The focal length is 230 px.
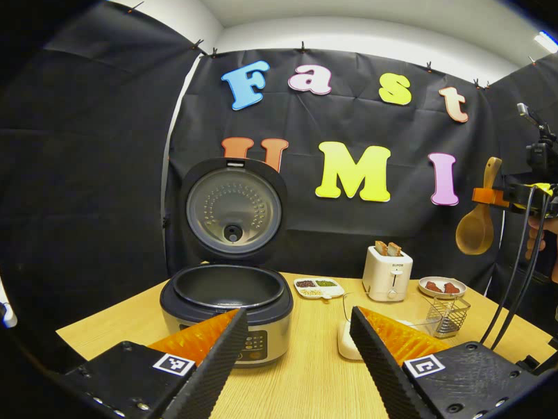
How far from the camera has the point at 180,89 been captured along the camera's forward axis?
3.028ft

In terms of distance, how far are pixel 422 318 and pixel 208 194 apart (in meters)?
0.626

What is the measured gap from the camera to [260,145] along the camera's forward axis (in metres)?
0.946

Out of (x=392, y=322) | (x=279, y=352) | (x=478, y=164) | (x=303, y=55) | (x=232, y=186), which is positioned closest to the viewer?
(x=392, y=322)

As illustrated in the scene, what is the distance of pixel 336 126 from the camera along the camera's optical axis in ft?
2.949

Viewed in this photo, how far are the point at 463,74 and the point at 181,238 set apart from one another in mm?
1920

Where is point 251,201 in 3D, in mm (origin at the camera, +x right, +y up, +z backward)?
(-55, 19, -437)

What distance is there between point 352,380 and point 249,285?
0.289 metres

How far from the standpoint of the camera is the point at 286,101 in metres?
0.929

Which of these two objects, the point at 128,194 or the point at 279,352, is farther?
the point at 128,194

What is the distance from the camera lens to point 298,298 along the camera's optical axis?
0.604 meters

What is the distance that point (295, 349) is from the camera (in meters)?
0.349

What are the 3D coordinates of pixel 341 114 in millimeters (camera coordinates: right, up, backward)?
(270, 489, -891)

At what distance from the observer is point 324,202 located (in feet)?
2.972

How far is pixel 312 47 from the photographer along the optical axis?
90.3 cm

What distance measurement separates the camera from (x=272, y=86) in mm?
936

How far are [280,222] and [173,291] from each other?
10.05 inches

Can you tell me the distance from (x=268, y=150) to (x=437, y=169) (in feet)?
2.531

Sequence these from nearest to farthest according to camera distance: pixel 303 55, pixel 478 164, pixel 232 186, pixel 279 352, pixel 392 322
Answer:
pixel 392 322 < pixel 279 352 < pixel 232 186 < pixel 478 164 < pixel 303 55

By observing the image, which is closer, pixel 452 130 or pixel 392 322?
pixel 392 322

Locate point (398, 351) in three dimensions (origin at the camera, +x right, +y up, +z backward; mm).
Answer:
(53, -76, -72)

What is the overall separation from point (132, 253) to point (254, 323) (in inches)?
33.03

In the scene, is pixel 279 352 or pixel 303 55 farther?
pixel 303 55
